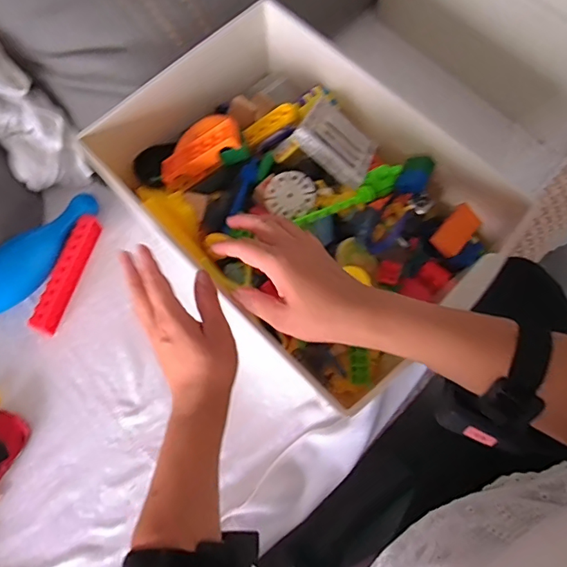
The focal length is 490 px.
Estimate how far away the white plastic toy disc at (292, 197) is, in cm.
53.5
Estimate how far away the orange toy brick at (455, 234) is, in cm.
55.2
